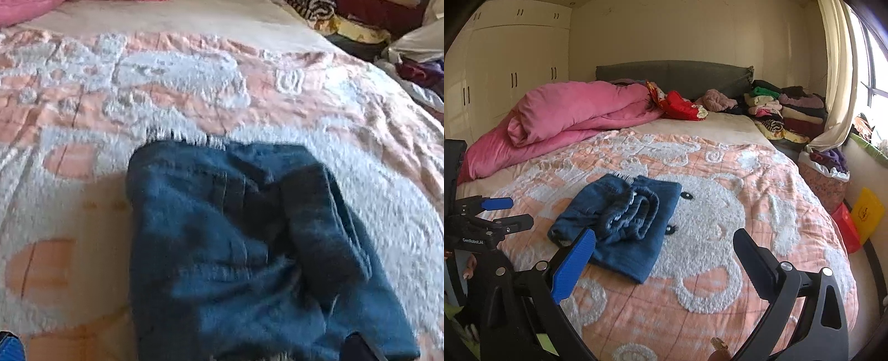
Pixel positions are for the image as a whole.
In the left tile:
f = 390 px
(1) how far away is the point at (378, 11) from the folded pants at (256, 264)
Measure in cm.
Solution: 185.8
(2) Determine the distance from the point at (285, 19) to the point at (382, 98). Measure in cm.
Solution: 60.9
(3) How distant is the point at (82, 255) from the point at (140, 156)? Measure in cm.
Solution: 8.5
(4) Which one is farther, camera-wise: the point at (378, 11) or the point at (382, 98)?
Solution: point at (378, 11)
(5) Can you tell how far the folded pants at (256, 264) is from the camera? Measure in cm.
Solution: 21.1
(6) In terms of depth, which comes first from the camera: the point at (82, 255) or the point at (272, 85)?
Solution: point at (82, 255)
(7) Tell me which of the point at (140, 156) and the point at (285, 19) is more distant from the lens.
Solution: point at (285, 19)
